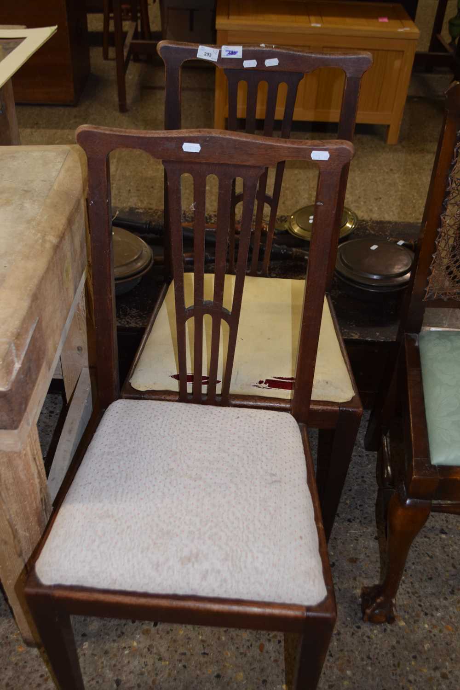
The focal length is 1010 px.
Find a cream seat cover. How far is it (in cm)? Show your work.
Position in the image: (189, 508)
Endpoints: (63, 506), (311, 508)
Size in pixels = sqrt((311 - 63)^2 + (508 - 506)^2) = 248 px
True size ≈ 38.7 cm
Distance = focal length * true size / size in pixels = 1010 * 38.7 / 248 = 157.6 cm
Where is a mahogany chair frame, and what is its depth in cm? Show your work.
Position in the image: (291, 75)
Endpoints: (257, 48), (326, 534)
Size in pixels = sqrt((326 - 257)^2 + (534 - 48)^2) = 491 px
True size ≈ 89.7 cm
Distance = focal length * true size / size in pixels = 1010 * 89.7 / 491 = 184.5 cm
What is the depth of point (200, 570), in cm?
152.2
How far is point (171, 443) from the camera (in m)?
1.673
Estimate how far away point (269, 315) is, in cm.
197.6
